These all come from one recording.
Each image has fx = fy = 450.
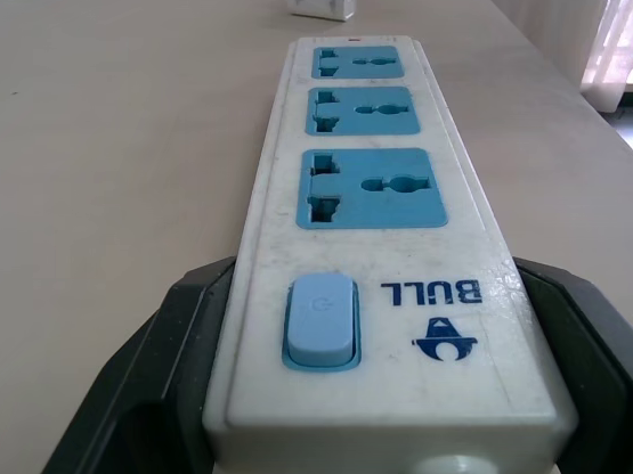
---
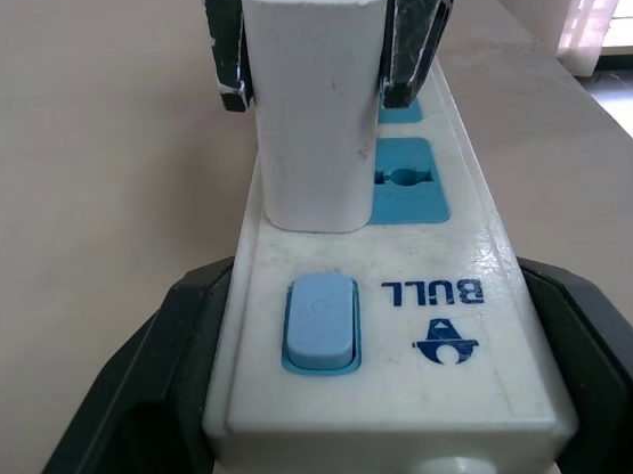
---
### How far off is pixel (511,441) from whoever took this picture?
around 2.6in

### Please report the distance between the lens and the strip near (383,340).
around 3.0in

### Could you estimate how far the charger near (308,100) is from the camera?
around 3.0in

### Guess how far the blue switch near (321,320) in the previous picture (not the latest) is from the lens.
around 2.9in

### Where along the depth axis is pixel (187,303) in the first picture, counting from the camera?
around 3.0in

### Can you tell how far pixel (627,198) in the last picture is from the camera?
around 5.7in

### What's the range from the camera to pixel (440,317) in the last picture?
around 3.1in

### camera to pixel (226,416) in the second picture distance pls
around 2.7in

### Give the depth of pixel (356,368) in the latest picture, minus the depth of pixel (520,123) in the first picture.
-4.9in

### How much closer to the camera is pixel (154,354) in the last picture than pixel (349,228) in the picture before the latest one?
1.1in

